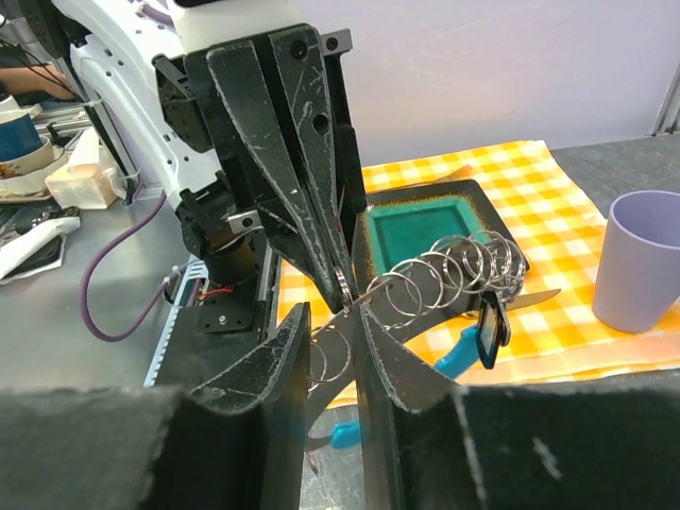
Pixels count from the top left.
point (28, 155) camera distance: 77 centimeters.
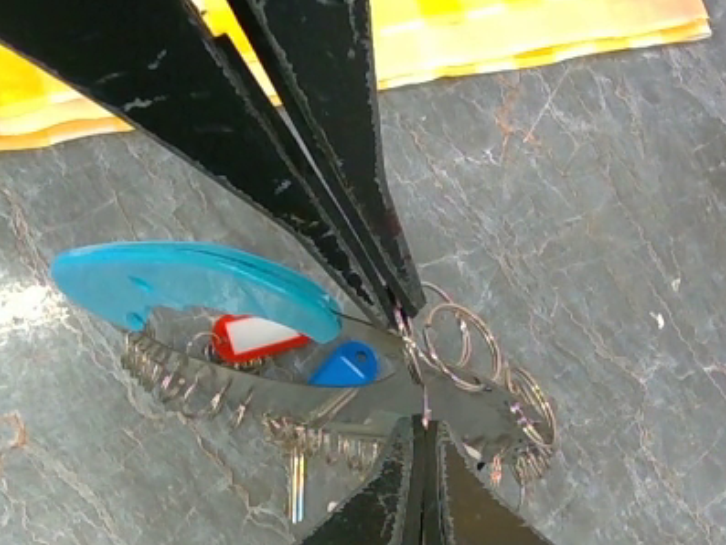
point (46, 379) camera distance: 30 centimeters.
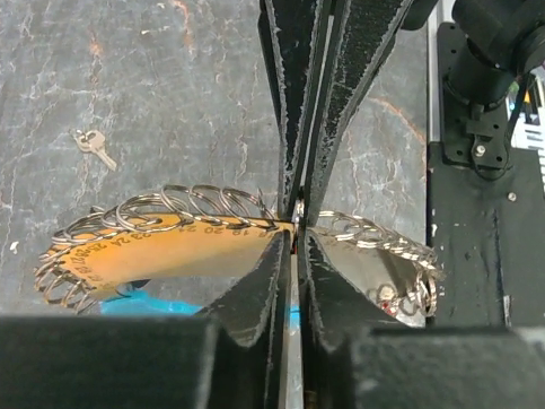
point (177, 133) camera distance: 44 centimeters.
